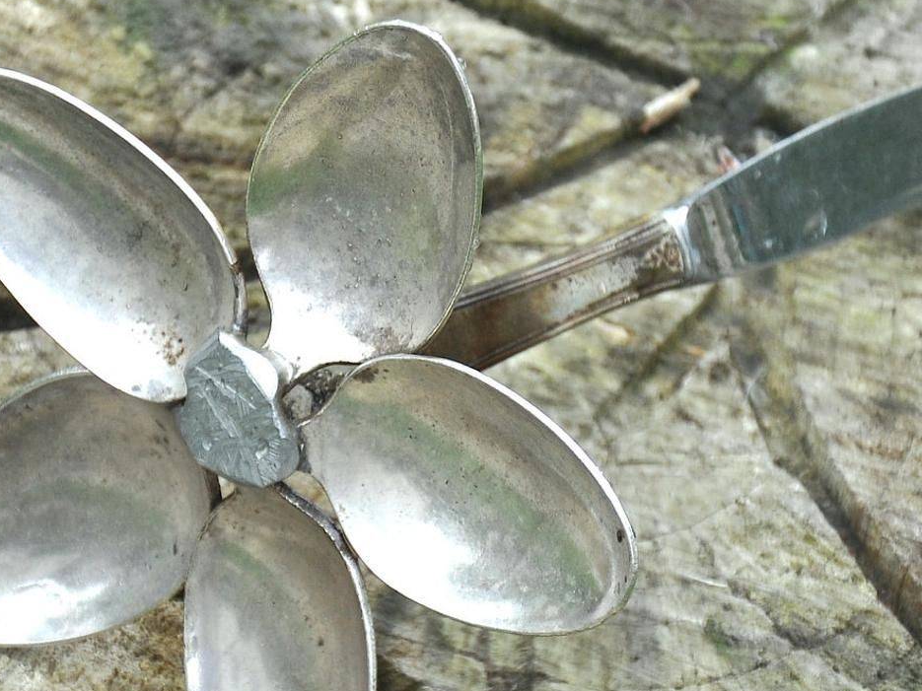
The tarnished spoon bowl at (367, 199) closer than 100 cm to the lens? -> yes
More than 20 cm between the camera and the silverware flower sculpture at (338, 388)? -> yes
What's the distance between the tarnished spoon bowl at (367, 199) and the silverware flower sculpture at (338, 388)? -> 3.9 cm
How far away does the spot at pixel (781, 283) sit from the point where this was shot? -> 56.4 cm
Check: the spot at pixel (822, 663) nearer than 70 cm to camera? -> yes
